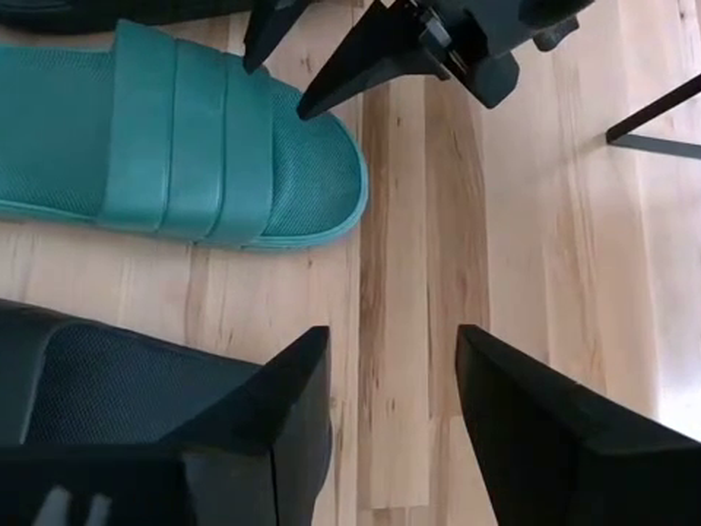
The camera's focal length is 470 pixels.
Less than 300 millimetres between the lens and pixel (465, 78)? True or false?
True
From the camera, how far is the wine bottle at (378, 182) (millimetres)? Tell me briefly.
I can't tell, because I don't see any wine bottle.
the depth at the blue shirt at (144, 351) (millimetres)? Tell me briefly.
The camera can't see the blue shirt from here.
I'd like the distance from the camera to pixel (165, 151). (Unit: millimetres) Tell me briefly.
Depth: 211 millimetres.
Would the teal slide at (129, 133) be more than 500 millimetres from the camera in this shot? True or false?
False
